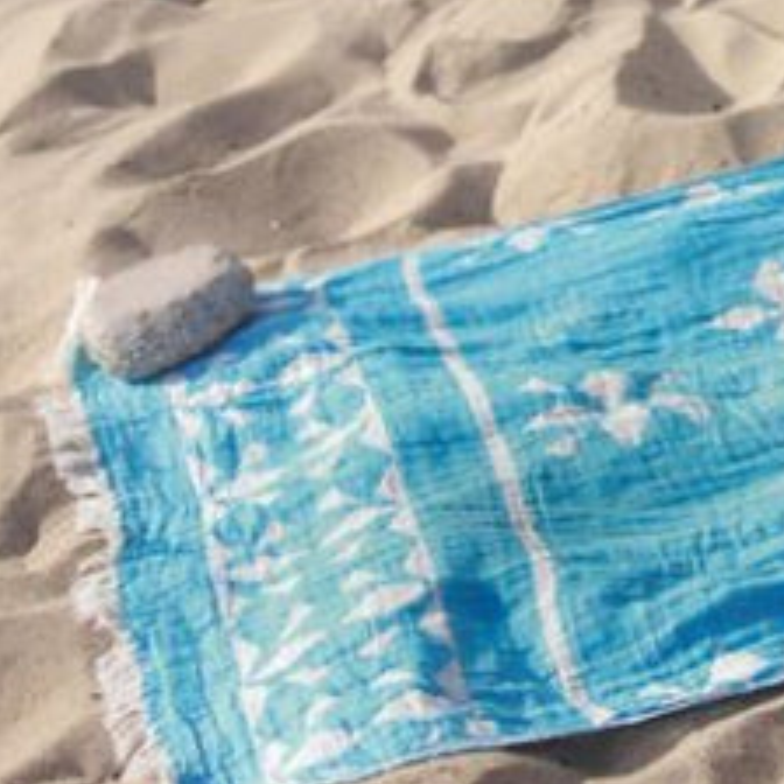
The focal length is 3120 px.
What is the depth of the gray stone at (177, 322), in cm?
374.0
